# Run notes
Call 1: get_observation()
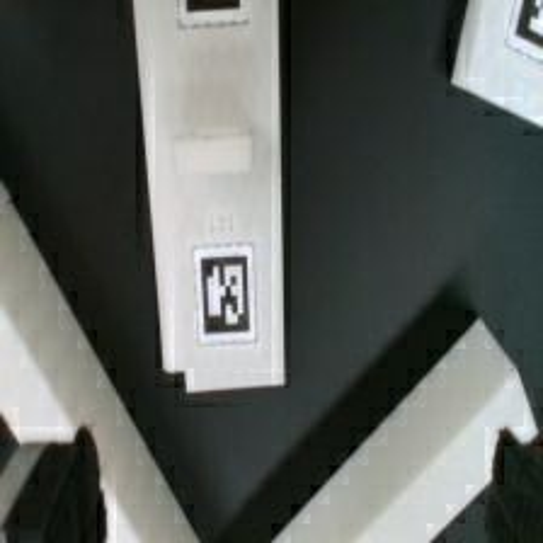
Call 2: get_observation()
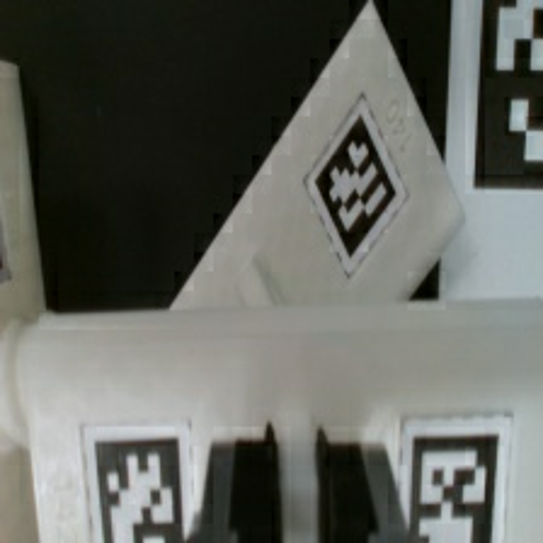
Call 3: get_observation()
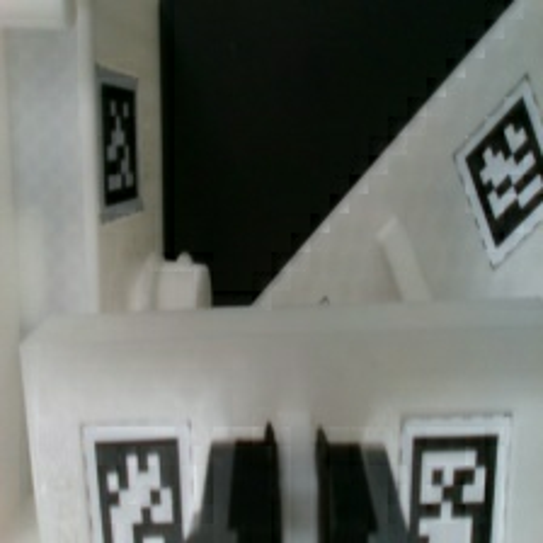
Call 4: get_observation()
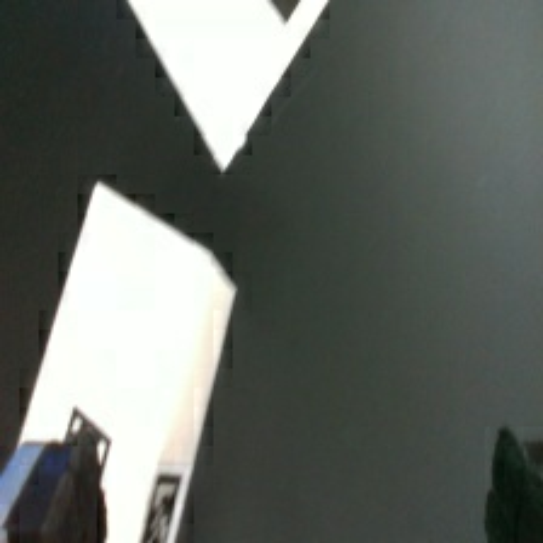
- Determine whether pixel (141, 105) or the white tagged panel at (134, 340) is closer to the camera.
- Pretty sure it's the white tagged panel at (134, 340).
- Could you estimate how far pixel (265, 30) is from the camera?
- Its depth is about 0.199 meters.
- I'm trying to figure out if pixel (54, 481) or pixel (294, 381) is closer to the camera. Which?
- Pixel (54, 481), it seems.
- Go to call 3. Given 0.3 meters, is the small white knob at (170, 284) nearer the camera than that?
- yes
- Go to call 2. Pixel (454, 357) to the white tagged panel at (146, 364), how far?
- Around 0.062 meters.
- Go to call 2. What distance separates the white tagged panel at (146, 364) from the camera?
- The depth is 0.079 meters.
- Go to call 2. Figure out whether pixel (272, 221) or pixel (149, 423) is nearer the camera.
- Pixel (149, 423) is the nearer one.
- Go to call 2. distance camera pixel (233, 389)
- Looks like 0.079 meters.
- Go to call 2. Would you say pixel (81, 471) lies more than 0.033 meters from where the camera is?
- yes
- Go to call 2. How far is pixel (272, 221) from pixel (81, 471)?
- My estimate is 0.075 meters.
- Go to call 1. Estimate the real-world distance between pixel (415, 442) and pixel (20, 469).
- That's roughly 0.151 meters.
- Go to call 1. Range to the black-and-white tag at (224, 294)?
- Estimated at 0.162 meters.
